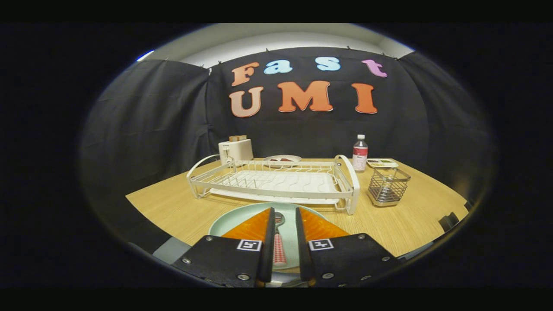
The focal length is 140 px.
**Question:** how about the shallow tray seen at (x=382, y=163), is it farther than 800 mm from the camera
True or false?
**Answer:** false

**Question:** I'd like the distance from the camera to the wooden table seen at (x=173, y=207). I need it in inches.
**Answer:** 13.2

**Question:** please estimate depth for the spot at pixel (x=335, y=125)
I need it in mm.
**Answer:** 787

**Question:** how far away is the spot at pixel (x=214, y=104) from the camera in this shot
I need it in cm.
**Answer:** 97.6

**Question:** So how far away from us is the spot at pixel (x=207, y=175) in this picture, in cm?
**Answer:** 43.0

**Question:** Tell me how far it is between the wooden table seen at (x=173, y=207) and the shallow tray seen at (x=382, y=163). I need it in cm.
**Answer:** 91.2

